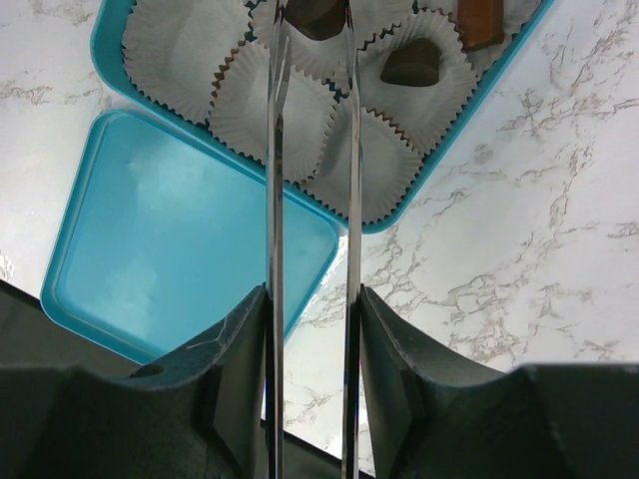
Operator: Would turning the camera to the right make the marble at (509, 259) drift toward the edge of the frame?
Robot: No.
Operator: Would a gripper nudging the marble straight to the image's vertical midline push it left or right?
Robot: Left.
